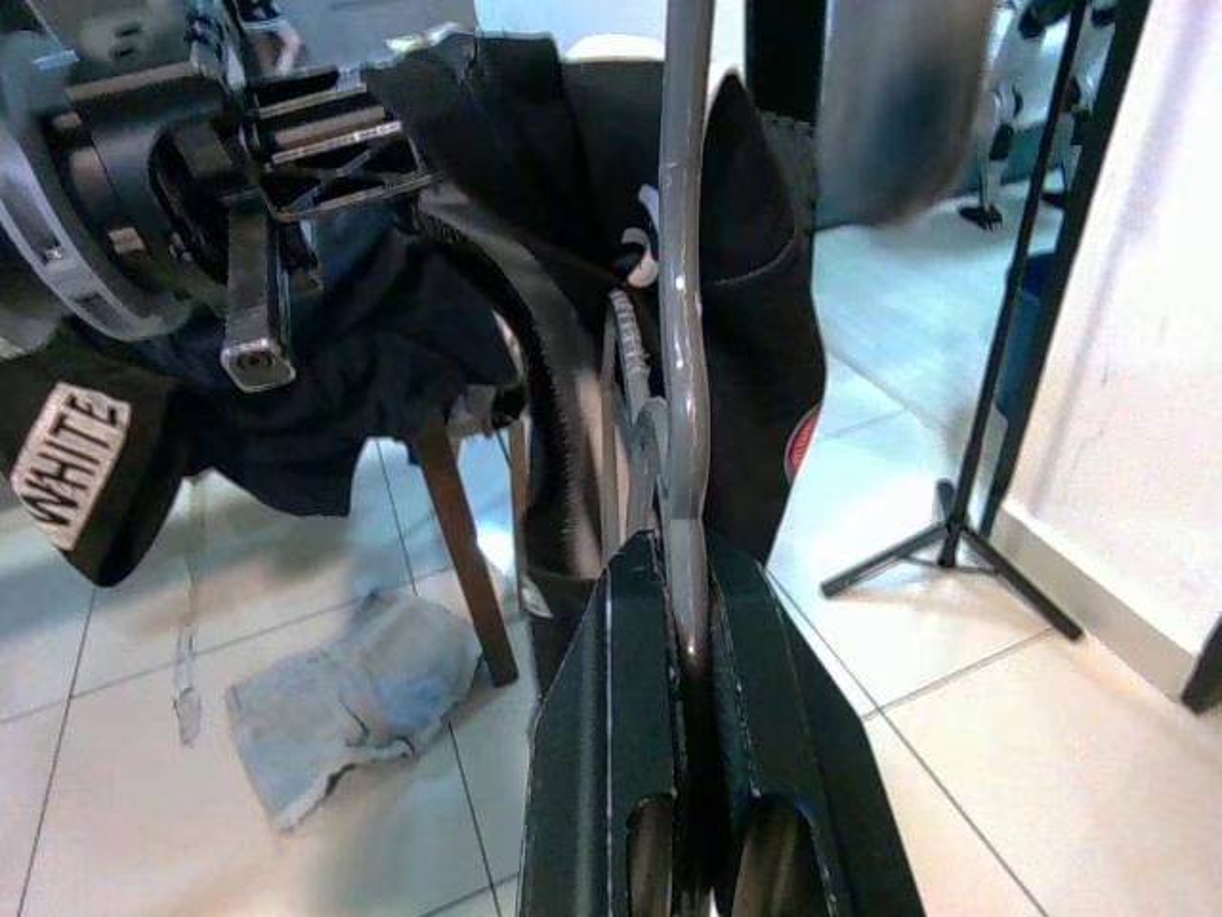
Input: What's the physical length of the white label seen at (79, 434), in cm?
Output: about 11.5 cm
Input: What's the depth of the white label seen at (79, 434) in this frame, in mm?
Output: about 603 mm
